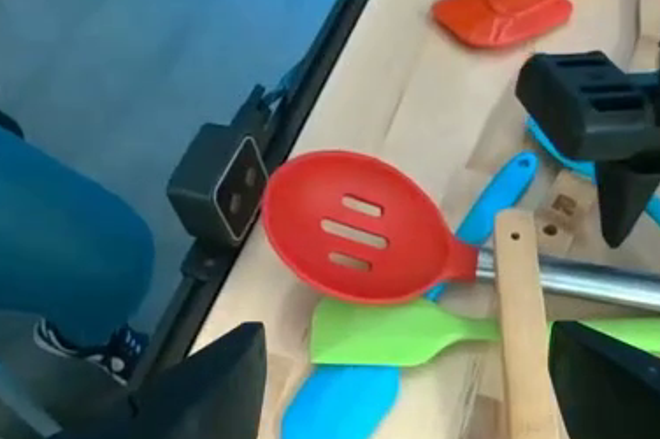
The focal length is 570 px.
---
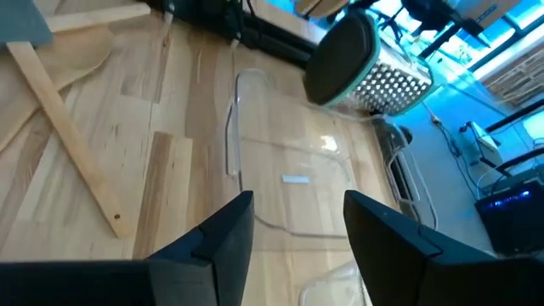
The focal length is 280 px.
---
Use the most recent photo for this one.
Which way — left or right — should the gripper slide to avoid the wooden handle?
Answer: Right.
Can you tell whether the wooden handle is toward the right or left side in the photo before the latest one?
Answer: Right.
